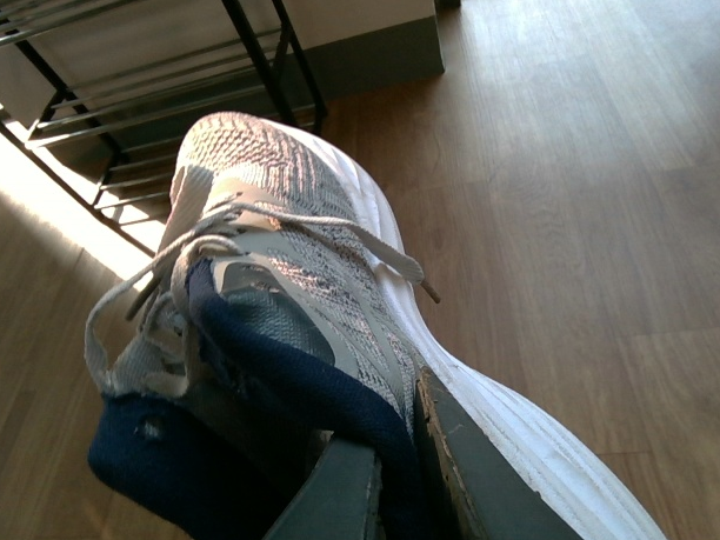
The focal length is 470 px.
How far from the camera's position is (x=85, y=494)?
2.130 ft

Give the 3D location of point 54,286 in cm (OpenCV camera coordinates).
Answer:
(-58.7, 3.2, 89.8)

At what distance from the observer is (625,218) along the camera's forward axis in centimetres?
64.3

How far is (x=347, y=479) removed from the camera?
65mm

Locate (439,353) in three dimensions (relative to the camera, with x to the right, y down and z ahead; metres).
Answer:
(0.023, 0.024, 0.134)

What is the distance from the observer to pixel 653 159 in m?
0.685

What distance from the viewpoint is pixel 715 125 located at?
69.3 centimetres

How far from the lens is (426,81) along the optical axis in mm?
953

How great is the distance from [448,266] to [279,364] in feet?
2.015

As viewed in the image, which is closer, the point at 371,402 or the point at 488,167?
the point at 371,402

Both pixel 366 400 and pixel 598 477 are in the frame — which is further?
pixel 598 477

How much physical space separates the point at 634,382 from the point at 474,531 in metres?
0.555

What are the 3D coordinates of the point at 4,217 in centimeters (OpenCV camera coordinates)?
(-84.0, -12.5, 110.4)

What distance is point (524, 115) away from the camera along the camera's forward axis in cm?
81.0

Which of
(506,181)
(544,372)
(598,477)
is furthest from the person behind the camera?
(506,181)

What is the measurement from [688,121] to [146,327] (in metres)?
0.851

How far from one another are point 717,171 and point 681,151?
0.057 metres

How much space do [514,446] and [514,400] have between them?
2.0cm

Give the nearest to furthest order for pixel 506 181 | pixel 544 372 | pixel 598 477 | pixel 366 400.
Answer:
pixel 366 400
pixel 598 477
pixel 544 372
pixel 506 181

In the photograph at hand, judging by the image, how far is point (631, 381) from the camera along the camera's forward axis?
0.522 metres

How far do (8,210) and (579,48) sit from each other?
1310 millimetres

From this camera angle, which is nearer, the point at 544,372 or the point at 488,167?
the point at 544,372

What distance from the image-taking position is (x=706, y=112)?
71.2 cm
